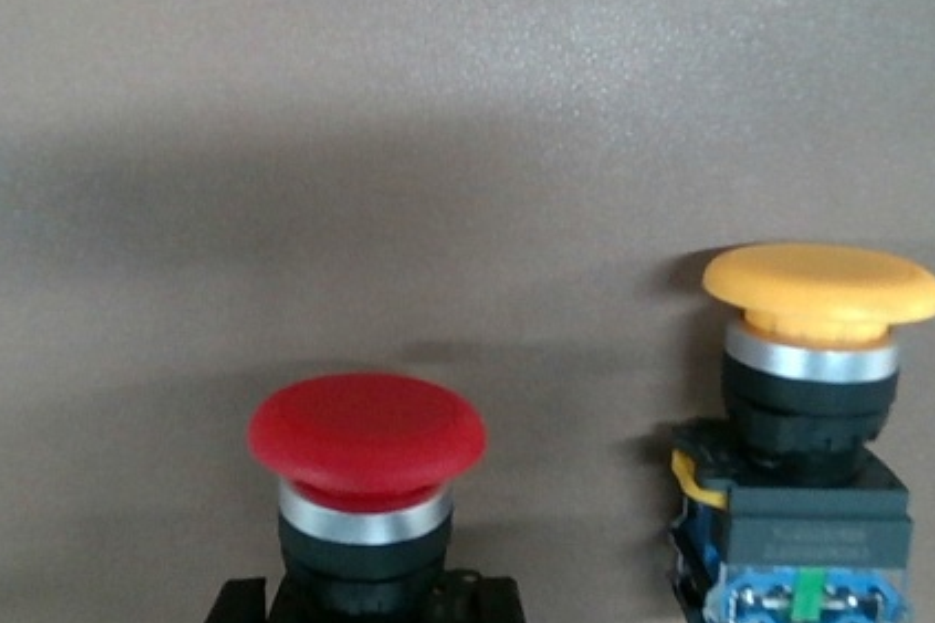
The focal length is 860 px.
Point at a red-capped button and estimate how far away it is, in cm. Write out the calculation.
Pixel: (363, 440)
Edge pixels: (250, 442), (485, 442)
Size in the image = 485 - 250 = 235 px
Real size ≈ 3.8 cm
Distance from the camera = focal length * real size / size in the image = 860 * 3.8 / 235 = 13.9 cm
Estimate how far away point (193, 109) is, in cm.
16.1
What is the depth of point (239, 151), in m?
0.163
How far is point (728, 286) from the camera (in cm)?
14.6
